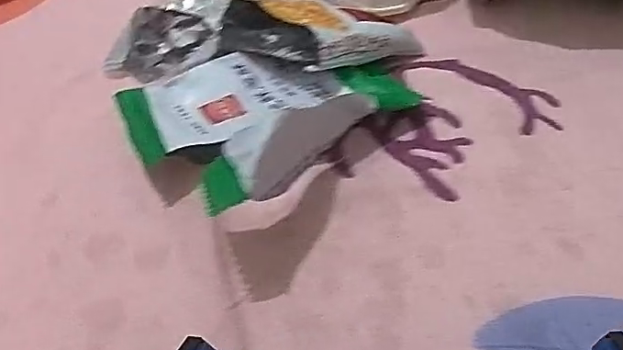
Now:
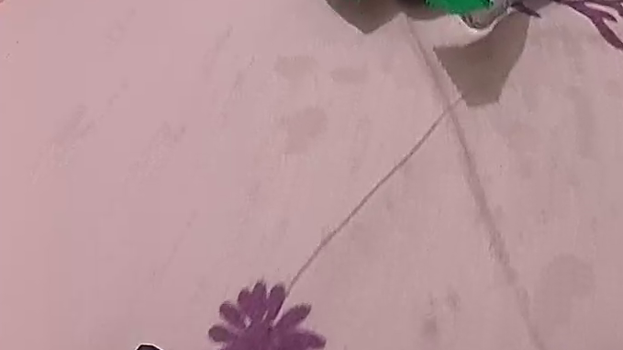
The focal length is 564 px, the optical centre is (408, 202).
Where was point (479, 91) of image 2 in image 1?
[269, 280]
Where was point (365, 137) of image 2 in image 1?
[155, 338]
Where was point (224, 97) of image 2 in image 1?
[38, 286]
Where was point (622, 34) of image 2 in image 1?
[453, 181]
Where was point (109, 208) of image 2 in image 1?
out of view
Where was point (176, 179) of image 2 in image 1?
out of view
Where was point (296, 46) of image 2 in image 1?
[106, 223]
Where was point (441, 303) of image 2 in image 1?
out of view
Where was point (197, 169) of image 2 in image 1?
out of view
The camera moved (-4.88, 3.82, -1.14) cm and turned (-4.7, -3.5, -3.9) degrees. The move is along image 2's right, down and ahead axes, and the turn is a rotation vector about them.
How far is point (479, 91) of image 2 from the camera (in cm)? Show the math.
Same point in image 1: (269, 280)
Lens distortion: small
With the camera's turn undone = (269, 280) rotated by (4.7, 3.5, 3.9) degrees = (303, 224)
Shift in x = 303 - 479 = -176 px
Pixels from centre = 303 - 408 = -105 px
Depth = (focal length × move right - pixels from centre × move ahead) / shift = (564 × (-4.88) - (-105) × (-1.14)) / (-176) = (-2752.32 - 119.7) / (-176) = -2872.02 / (-176) = 16.3 cm
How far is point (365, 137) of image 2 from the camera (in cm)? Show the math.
Same point in image 1: (155, 338)
Lens distortion: too large to triangulate
Depth ≈ 15.3 cm
